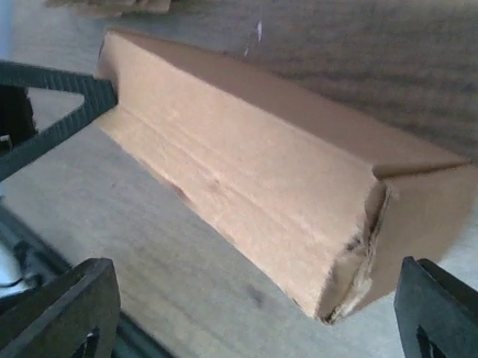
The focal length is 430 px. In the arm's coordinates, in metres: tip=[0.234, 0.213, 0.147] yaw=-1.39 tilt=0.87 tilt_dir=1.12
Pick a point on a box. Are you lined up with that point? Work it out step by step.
Box: at (317, 189)
Spot straight below the gripper: (364, 247)
Offset right in the image ≈ -0.015 m
Offset up in the image ≈ 0.016 m
Image right, in the arm's axes = (cos(yaw), sin(yaw)) = (cos(-1.39), sin(-1.39)) = (0.180, -0.984)
Image up, in the arm's axes = (-sin(yaw), cos(yaw)) = (0.984, 0.180)
Move = offset right × image right + offset up × image up = -0.015 × (0.180, -0.984) + 0.016 × (0.984, 0.180) = (0.013, 0.018) m
Goal = tip + move = (0.234, 0.213) + (0.013, 0.018) = (0.247, 0.231) m
Distance to move = √(0.013² + 0.018²) = 0.022 m
Lined up (within 0.02 m)? 0.022 ≥ 0.02, so no
